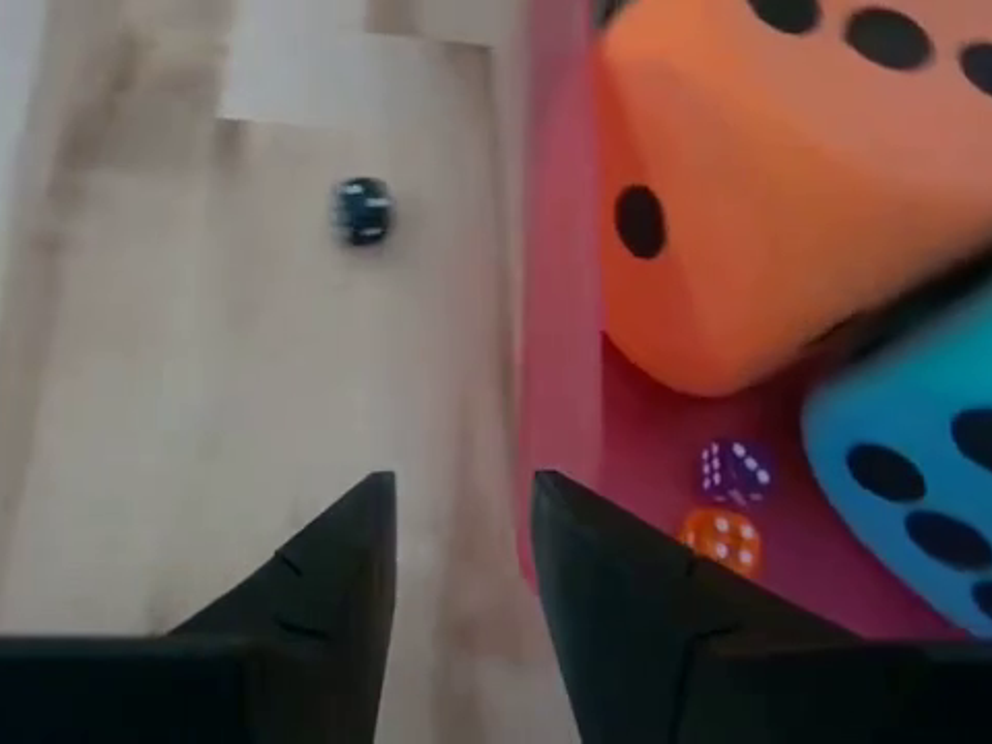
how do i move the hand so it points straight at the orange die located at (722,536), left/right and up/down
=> right by 6.8 centimetres, then down by 3.9 centimetres
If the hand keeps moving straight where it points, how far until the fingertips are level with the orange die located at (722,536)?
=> 4.7 centimetres
